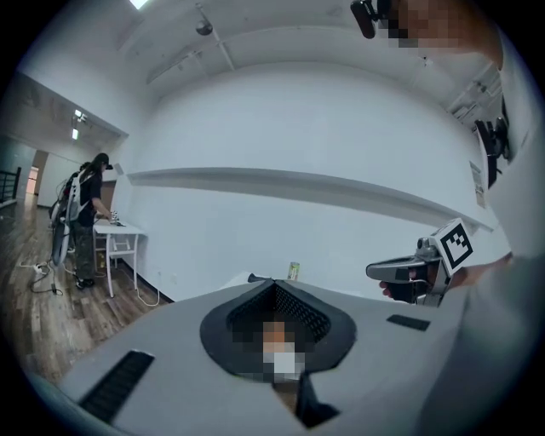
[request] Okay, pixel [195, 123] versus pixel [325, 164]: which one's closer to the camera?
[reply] pixel [325, 164]
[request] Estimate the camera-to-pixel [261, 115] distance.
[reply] 91.1 cm
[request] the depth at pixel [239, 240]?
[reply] 100.4 cm
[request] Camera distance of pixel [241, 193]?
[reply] 104.1 cm
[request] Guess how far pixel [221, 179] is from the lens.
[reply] 108.7 cm
